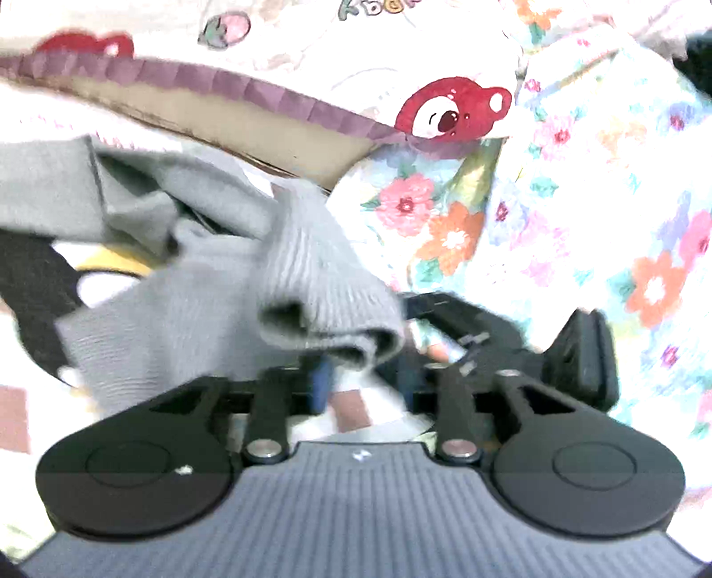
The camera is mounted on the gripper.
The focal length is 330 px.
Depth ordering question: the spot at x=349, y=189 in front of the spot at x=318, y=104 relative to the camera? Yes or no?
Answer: no
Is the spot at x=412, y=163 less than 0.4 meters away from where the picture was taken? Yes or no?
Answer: no
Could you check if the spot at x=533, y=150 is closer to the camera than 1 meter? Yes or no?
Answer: yes
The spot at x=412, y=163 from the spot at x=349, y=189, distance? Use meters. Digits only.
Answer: 0.149
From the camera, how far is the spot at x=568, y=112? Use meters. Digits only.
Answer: 0.626
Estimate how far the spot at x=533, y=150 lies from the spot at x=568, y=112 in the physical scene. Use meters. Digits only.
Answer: 0.149
